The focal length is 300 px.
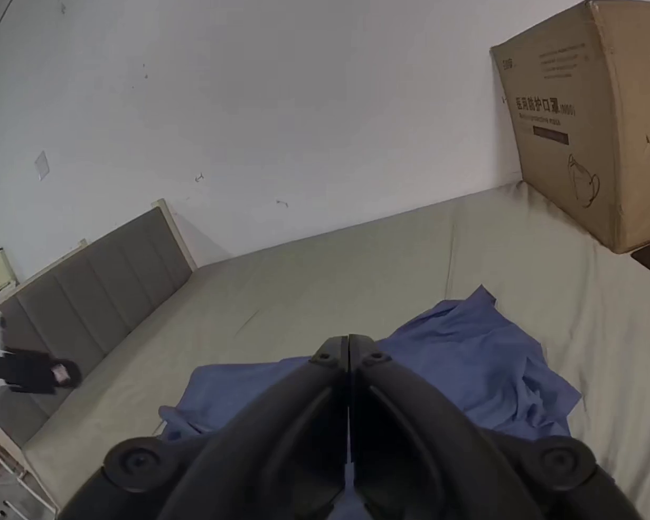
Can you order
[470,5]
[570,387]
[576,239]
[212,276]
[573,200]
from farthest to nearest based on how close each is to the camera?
[212,276] > [470,5] > [573,200] > [576,239] > [570,387]

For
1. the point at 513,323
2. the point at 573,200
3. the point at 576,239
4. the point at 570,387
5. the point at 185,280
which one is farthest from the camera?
the point at 185,280

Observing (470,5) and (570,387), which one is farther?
(470,5)

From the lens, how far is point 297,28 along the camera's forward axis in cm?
85.1

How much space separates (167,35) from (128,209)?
0.92m

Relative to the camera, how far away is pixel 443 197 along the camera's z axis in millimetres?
1046

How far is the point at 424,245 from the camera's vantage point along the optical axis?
2.604 feet

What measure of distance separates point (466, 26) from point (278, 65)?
70.0cm

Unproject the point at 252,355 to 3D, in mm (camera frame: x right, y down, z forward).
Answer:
(-161, 213, 640)

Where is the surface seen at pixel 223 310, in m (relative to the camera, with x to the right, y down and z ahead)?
(-0.314, 0.160, 0.893)

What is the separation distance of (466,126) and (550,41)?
0.51 meters

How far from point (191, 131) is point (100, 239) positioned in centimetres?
58.9

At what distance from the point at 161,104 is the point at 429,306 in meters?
1.32

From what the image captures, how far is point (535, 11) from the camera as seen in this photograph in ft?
2.03

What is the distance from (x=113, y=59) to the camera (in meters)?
1.02

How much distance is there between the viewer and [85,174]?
1372 millimetres

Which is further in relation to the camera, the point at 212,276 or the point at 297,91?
the point at 212,276

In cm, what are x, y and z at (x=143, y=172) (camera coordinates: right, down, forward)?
(-90.7, -40.1, 127.3)

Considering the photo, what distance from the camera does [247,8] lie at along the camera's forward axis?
835 mm

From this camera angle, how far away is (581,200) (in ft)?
1.76

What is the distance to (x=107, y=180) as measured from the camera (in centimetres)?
135.1

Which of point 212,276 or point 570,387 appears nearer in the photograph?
point 570,387

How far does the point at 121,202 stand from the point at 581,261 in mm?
1918
